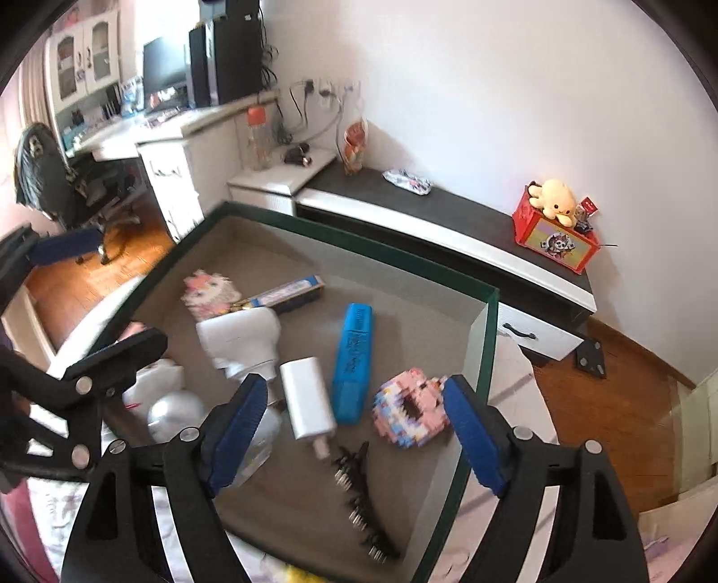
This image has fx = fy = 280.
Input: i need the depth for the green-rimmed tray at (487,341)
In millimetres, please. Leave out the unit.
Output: 190
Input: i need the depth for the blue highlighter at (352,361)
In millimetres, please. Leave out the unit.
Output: 204
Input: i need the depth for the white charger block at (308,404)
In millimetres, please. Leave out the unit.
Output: 159
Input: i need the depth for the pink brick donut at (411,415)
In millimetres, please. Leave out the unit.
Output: 175
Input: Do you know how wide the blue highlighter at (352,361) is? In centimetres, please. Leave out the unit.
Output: 2.7
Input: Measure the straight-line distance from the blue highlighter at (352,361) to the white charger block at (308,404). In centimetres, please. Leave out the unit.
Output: 5.6
